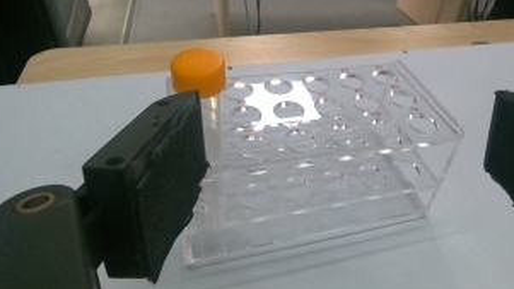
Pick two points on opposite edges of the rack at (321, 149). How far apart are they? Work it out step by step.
Real span ~ 10.4 cm
Edge pixels: (299, 71), (331, 236)
Span in pixels = sqrt((331 - 299)**2 + (236 - 71)**2) = 168 px
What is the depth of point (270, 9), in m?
2.191
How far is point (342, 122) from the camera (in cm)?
20.5
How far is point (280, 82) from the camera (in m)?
0.229
